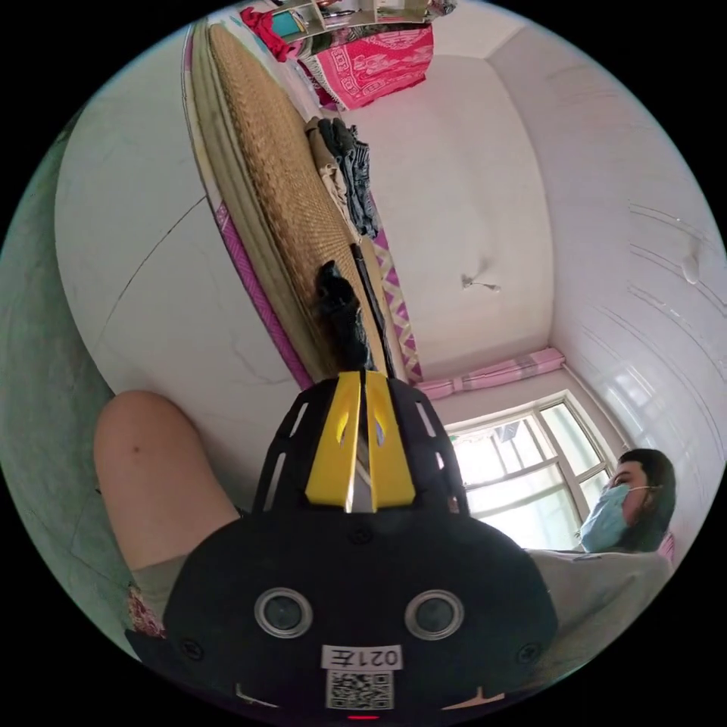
Along the viewing direction, how far away is point (411,269)?
2.83 m.
Point (505,238) from point (441,210), distance?
About 1.04 m apart.
depth of point (441,210)
The camera is 2.27 m from point (441,210).
Quick one: depth of point (425,379)?
Point (425,379) sits about 3.94 m away.
Nearer to camera: point (505,238), or point (536,375)?
It's point (505,238).
